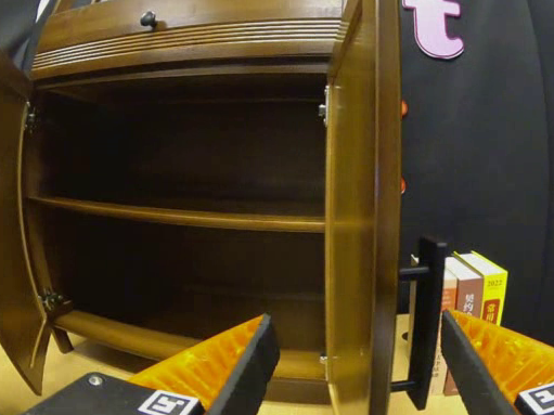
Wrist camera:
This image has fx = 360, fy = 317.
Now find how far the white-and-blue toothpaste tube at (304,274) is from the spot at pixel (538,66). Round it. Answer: I'd need a view that shows the white-and-blue toothpaste tube, and this one doesn't.
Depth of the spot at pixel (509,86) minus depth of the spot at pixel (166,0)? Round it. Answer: Approximately 0.35m.
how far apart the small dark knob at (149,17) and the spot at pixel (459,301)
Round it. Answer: roughly 0.69m
